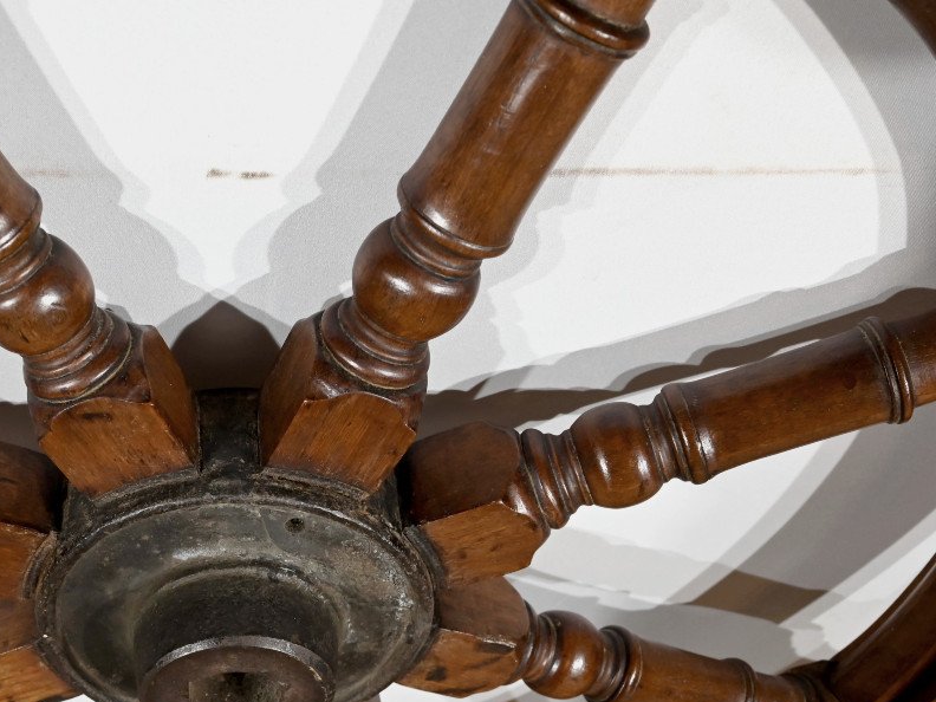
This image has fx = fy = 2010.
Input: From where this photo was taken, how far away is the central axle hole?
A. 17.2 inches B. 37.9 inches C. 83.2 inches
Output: B.
